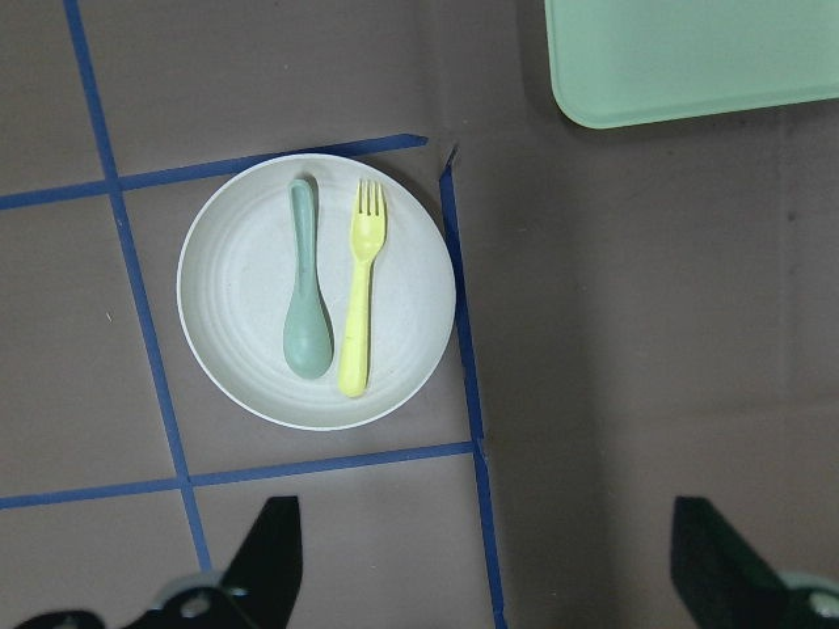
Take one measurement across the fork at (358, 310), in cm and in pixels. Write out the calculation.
Physical span ≈ 15.9 cm
Opposite edges: (349, 396), (373, 182)
Span in the image = √((373 − 349)² + (396 − 182)²) = 215 px
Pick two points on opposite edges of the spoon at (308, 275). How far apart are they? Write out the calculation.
Physical span ≈ 14.6 cm
Opposite edges: (308, 181), (308, 378)
Span in the image = 378 − 181 = 197 px
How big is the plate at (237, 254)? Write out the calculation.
Physical span ≈ 19.9 cm
Opposite edges: (177, 291), (454, 291)
Span in the image = 454 − 177 = 277 px
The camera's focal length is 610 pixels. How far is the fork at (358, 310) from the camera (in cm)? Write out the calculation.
Depth = focal length × physical span / span in the image = 610 × 15.9 / 215 = 45.1 cm
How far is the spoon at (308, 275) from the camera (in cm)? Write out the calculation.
Depth = focal length × physical span / span in the image = 610 × 14.6 / 197 = 45.2 cm
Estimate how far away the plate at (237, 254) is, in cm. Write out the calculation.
Depth = focal length × physical span / span in the image = 610 × 19.9 / 277 = 43.8 cm
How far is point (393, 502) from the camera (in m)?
0.485
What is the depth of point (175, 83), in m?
0.424
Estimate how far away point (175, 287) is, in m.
0.454
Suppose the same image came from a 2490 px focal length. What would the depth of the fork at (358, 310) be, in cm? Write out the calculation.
Depth = focal length × physical span / span in the image = 2490 × 15.9 / 215 = 184.1 cm
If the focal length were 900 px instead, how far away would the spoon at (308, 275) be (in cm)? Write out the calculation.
Depth = focal length × physical span / span in the image = 900 × 14.6 / 197 = 66.7 cm
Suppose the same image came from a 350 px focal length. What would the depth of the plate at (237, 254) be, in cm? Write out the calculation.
Depth = focal length × physical span / span in the image = 350 × 19.9 / 277 = 25.1 cm
